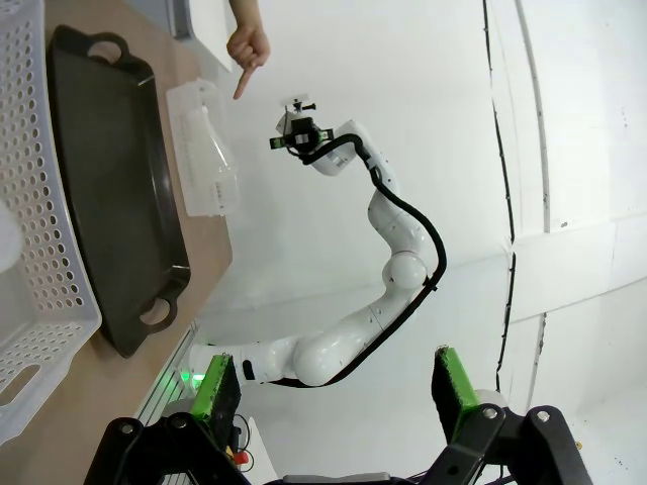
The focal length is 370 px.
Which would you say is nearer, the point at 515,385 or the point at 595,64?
the point at 595,64

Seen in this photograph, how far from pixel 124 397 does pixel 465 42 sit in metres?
1.645

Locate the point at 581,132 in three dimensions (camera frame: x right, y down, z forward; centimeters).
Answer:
(124.0, -55.1, 138.9)

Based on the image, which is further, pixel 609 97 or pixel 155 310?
pixel 609 97

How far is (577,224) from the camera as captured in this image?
152.5 cm

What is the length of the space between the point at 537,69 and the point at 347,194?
106.9 centimetres

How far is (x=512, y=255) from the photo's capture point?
62.00 inches

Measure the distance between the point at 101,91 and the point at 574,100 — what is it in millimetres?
1832

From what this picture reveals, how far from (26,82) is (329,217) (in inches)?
56.86

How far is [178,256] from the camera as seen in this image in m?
0.609

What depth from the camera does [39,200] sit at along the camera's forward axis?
0.746 ft

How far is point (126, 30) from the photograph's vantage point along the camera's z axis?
483 mm

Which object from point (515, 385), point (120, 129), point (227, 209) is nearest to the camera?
point (120, 129)

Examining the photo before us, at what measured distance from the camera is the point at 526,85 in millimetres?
1346

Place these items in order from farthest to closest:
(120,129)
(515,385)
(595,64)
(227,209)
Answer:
1. (515,385)
2. (595,64)
3. (227,209)
4. (120,129)

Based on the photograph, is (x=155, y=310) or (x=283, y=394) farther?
(x=283, y=394)

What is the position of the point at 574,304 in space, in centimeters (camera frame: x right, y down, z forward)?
(138.2, 31.3, 166.9)

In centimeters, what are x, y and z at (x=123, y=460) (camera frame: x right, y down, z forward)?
(-5.1, 5.5, 7.3)

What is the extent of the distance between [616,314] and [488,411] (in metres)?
2.402

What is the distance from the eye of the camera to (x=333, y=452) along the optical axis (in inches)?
77.54

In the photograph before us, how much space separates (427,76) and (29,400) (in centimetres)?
157.7

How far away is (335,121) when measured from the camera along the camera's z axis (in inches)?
57.64

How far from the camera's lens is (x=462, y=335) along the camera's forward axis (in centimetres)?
171.1
